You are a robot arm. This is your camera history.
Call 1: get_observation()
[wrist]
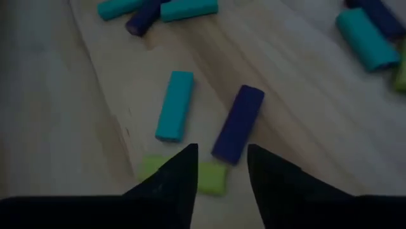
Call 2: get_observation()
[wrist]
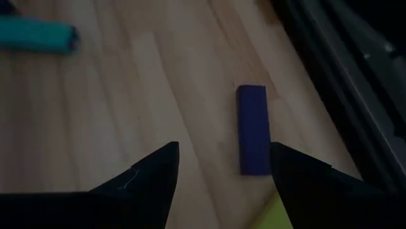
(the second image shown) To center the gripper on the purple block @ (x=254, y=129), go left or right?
right

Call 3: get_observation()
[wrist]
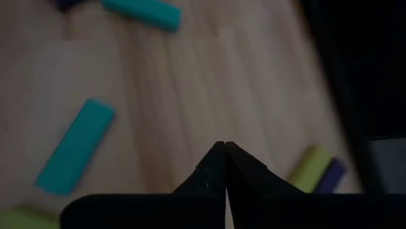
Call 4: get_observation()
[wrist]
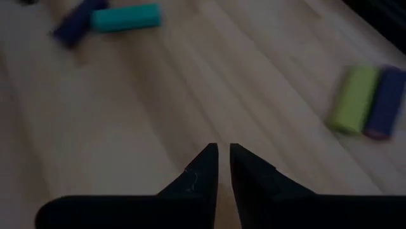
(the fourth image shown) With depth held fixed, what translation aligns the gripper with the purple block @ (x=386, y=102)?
right: 160 millimeters, up: 1 millimeter

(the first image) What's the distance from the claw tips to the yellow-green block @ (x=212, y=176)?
71 millimeters

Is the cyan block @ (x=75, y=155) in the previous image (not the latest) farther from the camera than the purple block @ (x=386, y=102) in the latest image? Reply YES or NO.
NO

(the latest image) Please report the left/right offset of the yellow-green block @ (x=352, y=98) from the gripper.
right: 130 millimeters

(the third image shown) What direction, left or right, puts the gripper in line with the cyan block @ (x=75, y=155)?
left

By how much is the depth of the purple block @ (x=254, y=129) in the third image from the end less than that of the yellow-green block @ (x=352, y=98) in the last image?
27 millimeters

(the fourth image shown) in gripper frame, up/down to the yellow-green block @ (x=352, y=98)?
up: 4 millimeters

